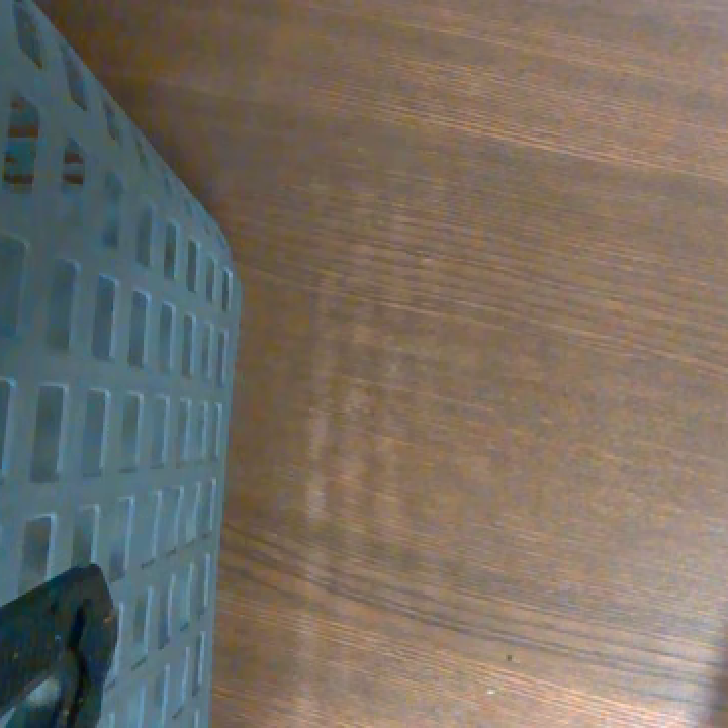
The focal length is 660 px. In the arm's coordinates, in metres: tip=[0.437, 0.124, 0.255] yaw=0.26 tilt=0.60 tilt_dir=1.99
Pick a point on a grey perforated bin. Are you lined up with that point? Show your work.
Grey perforated bin: at (23, 395)
Going straight down, the gripper lands at: (491, 494)
Gap right in the image ≈ -0.114 m
Gap up in the image ≈ 0.034 m
Image right, in the arm's axes = (cos(yaw), sin(yaw)) = (cos(0.26), sin(0.26)) = (0.966, 0.257)
Image up, in the arm's axes = (-sin(yaw), cos(yaw)) = (-0.257, 0.966)
Move = gap right × image right + gap up × image up = -0.114 × (0.966, 0.257) + 0.034 × (-0.257, 0.966) = (-0.119, 0.004) m
Target = tip + move = (0.437, 0.124) + (-0.119, 0.004) = (0.318, 0.128) m
Length of the move = √((-0.119)² + 0.004²) = 0.119 m
Lined up (within 0.02 m)? 0.119 ≥ 0.02, so no
